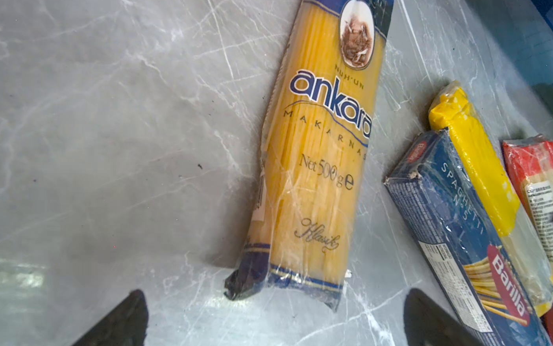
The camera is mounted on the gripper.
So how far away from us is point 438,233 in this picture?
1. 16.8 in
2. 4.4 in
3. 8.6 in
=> 3.
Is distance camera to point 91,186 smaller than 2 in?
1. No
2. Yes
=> 1.
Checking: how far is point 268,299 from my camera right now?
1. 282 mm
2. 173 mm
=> 2.
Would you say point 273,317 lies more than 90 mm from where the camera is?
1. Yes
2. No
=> 1.
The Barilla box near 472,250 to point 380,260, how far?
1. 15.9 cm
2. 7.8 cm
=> 2.
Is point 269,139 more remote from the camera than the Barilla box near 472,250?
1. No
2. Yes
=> 1.
